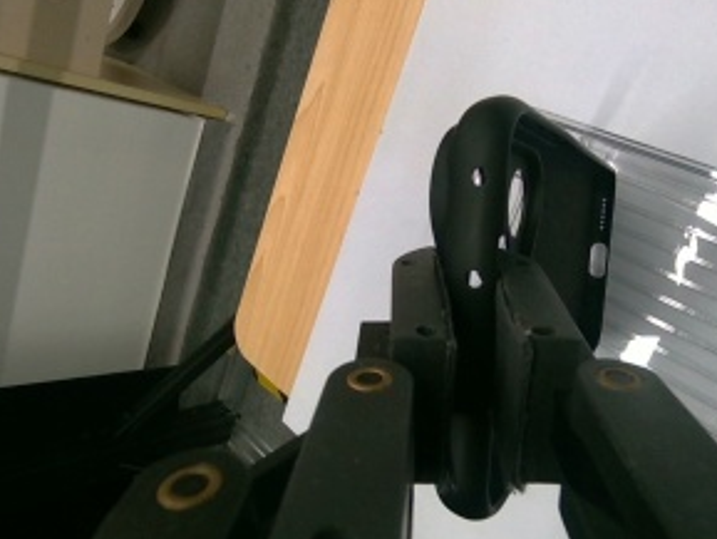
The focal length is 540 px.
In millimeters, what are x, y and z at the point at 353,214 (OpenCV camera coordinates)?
(-2, -34, 334)

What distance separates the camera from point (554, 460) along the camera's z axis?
78mm

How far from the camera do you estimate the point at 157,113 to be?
4.203 feet

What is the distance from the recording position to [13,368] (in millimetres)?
1312

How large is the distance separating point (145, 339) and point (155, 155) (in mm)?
525

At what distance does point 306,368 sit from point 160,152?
1.116 meters

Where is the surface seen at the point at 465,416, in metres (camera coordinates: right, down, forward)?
(0.018, 0.025, 0.090)

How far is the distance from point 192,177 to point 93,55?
1.152 feet

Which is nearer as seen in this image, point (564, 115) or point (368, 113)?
point (564, 115)

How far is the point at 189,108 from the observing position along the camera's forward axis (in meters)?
1.334

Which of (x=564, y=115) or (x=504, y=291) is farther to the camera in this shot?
(x=564, y=115)

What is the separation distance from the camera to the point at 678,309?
0.213m

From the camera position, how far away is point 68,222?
4.087 ft

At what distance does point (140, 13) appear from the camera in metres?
1.694

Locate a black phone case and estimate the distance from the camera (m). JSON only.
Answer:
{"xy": [524, 227], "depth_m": 0.163}

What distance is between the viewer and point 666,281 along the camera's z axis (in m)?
0.216

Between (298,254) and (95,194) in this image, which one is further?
(95,194)

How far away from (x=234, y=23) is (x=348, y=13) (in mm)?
1187
